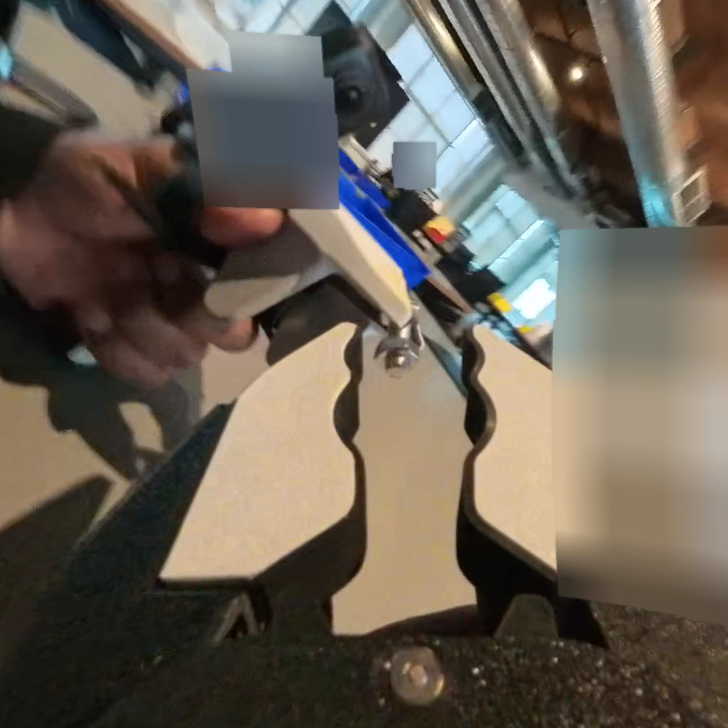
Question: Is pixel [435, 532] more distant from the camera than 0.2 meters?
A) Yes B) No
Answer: A

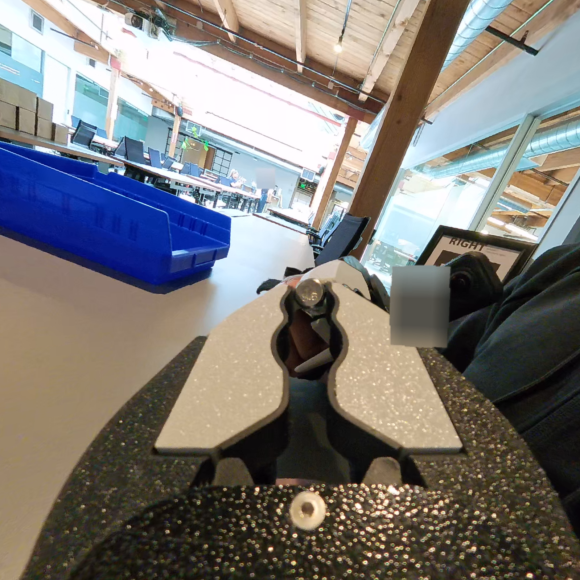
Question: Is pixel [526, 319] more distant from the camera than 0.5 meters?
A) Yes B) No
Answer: B

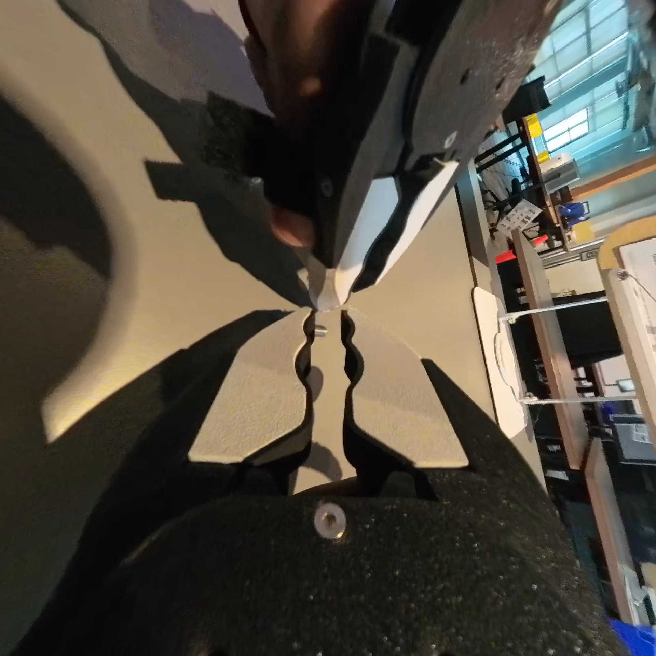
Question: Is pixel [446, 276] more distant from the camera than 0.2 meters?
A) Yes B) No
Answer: A

